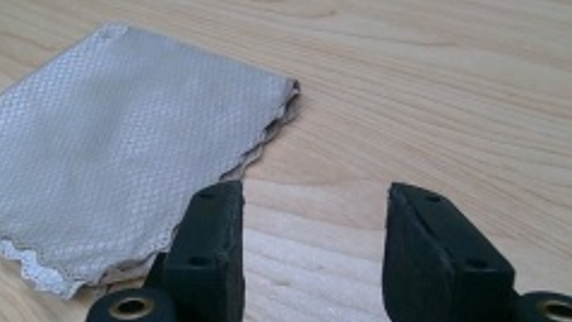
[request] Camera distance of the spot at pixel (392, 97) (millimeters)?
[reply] 232 mm
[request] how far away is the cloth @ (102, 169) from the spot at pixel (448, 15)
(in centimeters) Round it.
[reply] 19 cm
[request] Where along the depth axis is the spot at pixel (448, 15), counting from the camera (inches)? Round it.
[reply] 11 in
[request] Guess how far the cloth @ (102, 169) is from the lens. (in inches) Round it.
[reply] 8 in
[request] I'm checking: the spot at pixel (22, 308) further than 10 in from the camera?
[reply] no
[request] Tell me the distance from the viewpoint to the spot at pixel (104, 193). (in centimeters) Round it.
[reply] 21 cm
